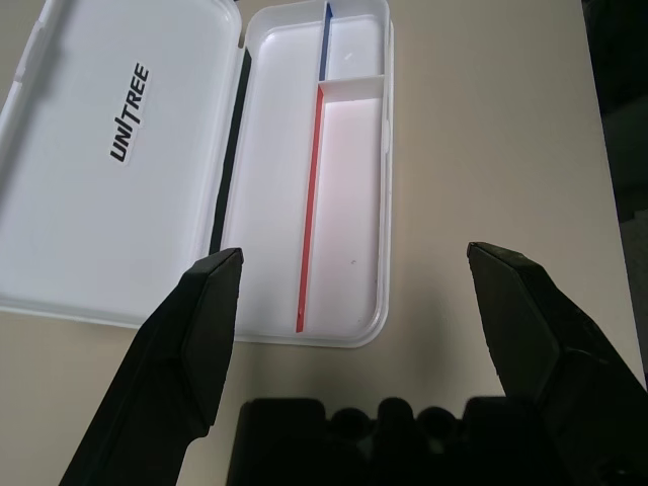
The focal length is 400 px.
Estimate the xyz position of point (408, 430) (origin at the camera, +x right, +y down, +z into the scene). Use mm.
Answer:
(13, 28, 61)

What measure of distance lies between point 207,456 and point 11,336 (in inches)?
4.80

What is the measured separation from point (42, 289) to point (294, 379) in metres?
0.106

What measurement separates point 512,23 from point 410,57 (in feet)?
0.200

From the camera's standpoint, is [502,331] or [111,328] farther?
[111,328]

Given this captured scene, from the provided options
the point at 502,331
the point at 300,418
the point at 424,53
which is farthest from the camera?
the point at 424,53

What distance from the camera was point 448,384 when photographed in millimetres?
167

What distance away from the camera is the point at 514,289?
0.092m

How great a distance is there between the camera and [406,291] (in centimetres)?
18.4

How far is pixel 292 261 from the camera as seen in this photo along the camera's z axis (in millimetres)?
193

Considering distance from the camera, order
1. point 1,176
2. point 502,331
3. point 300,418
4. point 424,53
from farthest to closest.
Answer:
point 424,53 → point 1,176 → point 502,331 → point 300,418

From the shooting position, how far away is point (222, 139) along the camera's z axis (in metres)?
0.214

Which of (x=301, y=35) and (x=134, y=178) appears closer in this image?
(x=134, y=178)

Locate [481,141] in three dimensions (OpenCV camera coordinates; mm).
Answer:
(81, -53, 205)

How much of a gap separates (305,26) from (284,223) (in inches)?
5.07

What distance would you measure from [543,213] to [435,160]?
0.057 meters

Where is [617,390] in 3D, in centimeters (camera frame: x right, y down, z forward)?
(4.9, 2.4, 6.6)

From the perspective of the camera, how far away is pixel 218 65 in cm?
22.0

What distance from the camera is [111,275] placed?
166 millimetres

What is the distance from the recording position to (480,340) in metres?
0.172

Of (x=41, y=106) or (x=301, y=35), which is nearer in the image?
(x=41, y=106)

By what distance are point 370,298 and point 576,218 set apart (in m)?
0.103

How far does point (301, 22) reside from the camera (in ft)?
0.795
